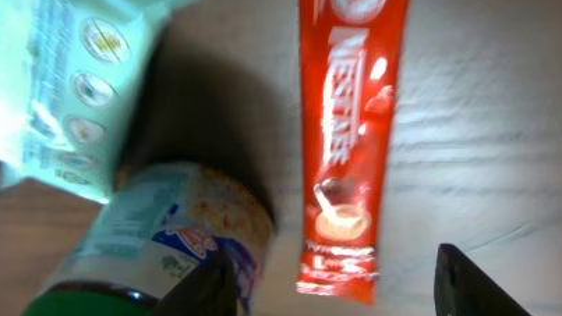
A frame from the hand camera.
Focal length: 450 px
If the green-lidded bottle at pixel [151, 263] were moved halfway toward the mint pouch at pixel [25, 27], would it then be right of the mint pouch at pixel [25, 27] in the camera's view? Format: JSON
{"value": "yes"}
Mirror this picture across its horizontal midline: is the mint pouch at pixel [25, 27] now left or right of centre? Format: JSON
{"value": "left"}
Sweeping left in the camera image, does the gripper travel away from or toward the green-lidded bottle at pixel [151, 263]? Format: JSON
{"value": "toward"}
